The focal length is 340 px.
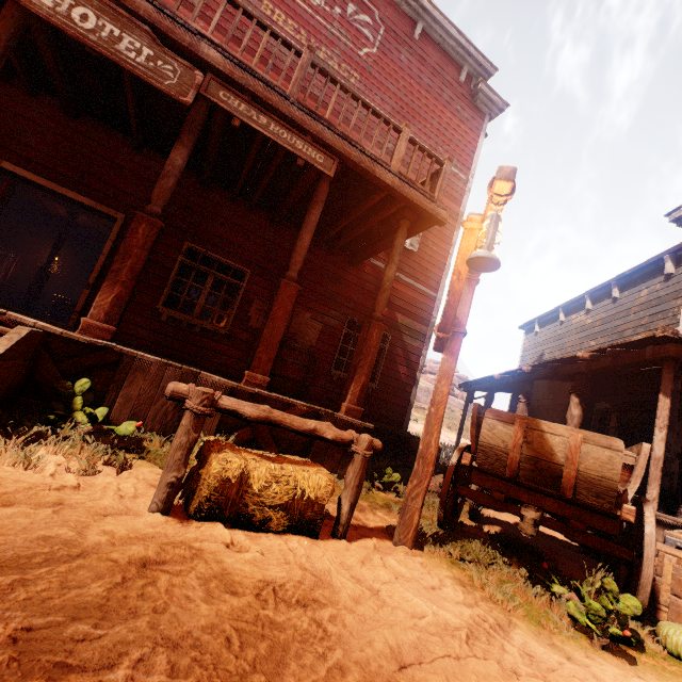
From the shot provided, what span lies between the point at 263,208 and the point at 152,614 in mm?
7589

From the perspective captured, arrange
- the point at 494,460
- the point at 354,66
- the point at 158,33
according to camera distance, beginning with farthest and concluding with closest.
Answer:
1. the point at 354,66
2. the point at 158,33
3. the point at 494,460

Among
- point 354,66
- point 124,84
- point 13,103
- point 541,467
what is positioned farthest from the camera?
point 354,66

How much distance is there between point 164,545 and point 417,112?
11.7m

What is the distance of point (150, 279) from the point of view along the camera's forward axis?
265 inches

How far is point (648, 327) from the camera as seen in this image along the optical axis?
867cm

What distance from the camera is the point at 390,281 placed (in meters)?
6.00

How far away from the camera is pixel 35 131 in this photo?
6027 millimetres

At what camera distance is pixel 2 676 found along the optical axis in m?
1.06

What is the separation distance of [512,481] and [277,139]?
16.5 feet

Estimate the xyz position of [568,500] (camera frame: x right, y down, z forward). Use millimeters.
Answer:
(2067, 1447, 3098)

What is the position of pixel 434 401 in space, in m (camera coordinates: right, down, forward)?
(0.97, 0.63, 3.56)

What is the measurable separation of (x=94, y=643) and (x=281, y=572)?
3.57 ft

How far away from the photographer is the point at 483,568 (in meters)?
3.31

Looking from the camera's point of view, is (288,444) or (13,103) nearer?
(288,444)

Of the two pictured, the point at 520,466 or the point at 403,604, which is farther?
the point at 520,466

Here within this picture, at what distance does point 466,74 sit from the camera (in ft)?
35.5

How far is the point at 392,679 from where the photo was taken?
1.57 metres

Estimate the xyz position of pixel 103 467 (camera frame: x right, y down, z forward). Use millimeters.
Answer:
(-2061, 1098, 2965)

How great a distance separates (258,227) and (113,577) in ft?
23.6

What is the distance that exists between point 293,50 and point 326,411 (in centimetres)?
528

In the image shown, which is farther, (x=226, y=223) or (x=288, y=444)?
(x=226, y=223)

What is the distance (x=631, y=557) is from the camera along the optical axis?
3.34 meters
